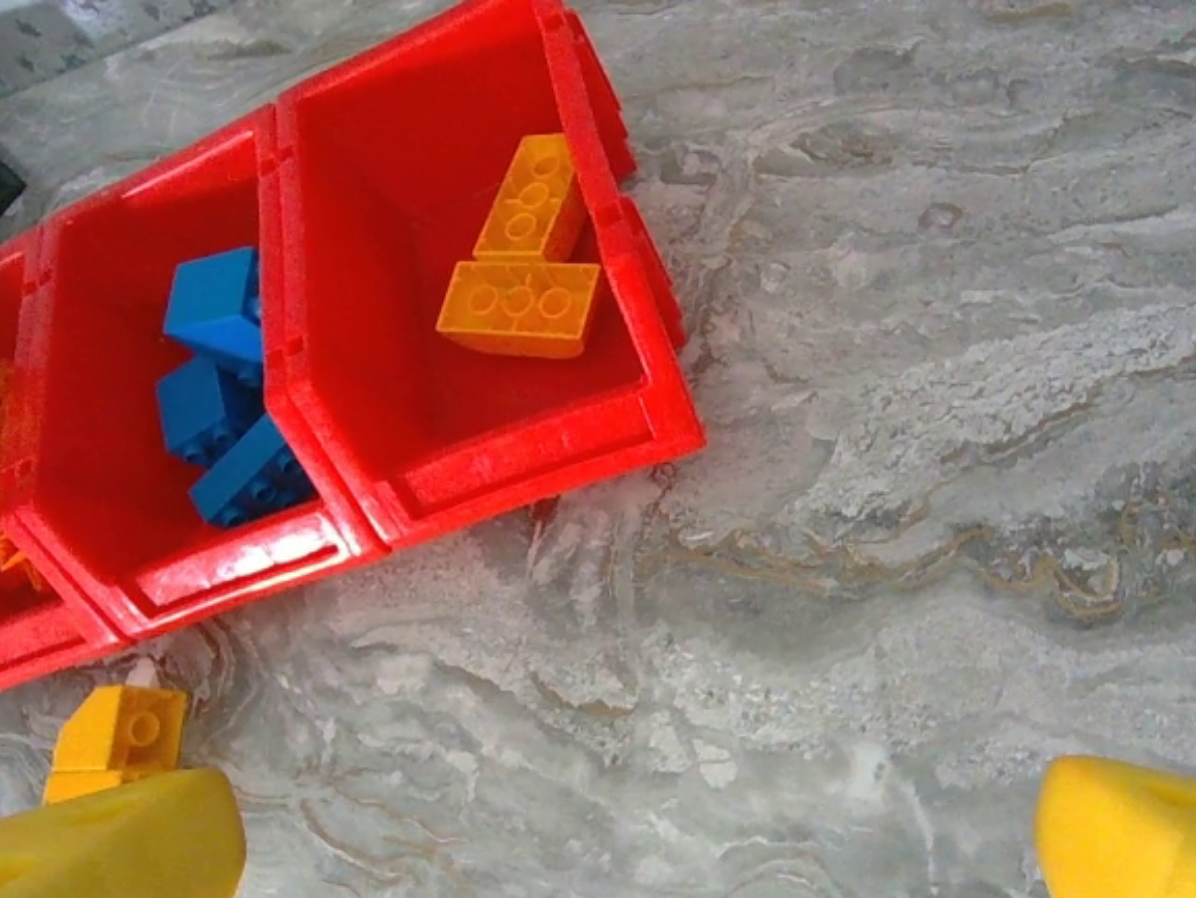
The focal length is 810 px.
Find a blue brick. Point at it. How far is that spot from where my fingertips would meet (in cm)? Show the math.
Where the fingertips would meet: at (640, 805), depth ≈ 9.3 cm
Blue brick: at (206, 405), depth ≈ 33.8 cm
Forward = object depth − fingertip depth = 33.8 − 9.3 = 24.5 cm
Right of the fingertips ≈ -18.0 cm
Down from the fingertips ≈ -7.5 cm
Distance = √(forward² + right² + down²) = √(24.5² + (-18.0)² + (-7.5)²) = 31.3 cm
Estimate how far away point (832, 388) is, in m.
0.285
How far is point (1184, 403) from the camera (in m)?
0.245
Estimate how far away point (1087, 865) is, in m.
0.084
